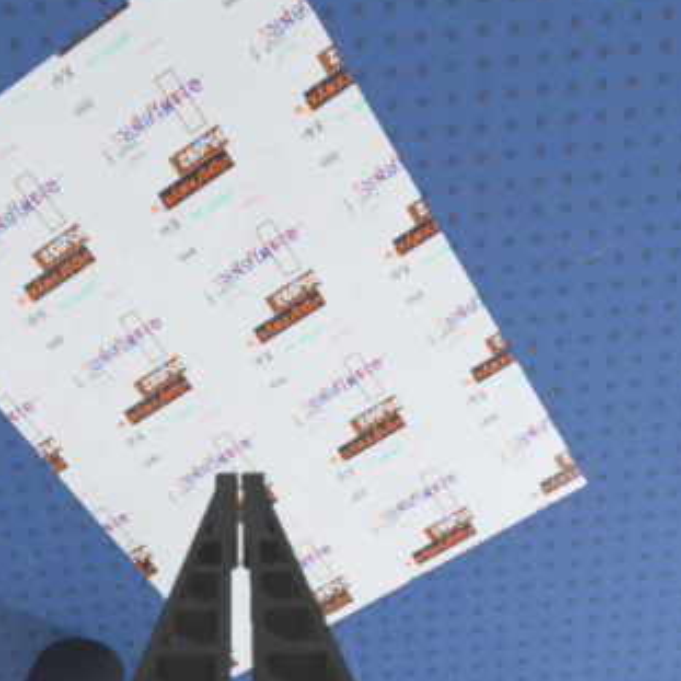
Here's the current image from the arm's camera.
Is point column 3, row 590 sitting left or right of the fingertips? Left.
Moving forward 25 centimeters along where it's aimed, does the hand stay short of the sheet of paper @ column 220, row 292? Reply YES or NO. NO.
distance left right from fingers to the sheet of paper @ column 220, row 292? Left 0.8 centimeters.
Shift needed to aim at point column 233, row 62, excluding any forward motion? Left 0.1 centimeters; up 12.0 centimeters.
